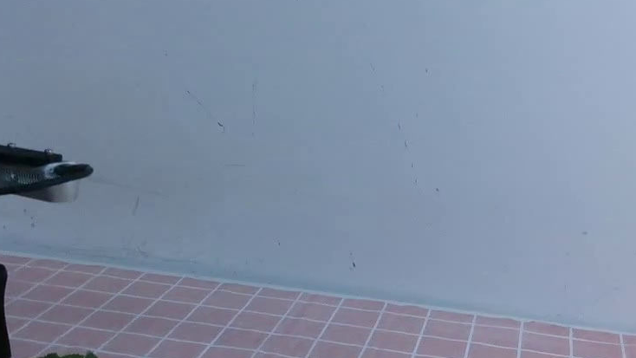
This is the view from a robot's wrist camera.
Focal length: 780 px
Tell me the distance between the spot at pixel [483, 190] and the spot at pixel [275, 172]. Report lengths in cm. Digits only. 22.0
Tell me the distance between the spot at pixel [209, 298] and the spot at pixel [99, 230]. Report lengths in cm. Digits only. 17.8
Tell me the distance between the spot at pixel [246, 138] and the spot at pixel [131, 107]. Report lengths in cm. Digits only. 13.5
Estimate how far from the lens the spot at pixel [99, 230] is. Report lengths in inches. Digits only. 36.9
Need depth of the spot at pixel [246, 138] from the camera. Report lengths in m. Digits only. 0.843
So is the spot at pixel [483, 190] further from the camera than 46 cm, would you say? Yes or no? yes
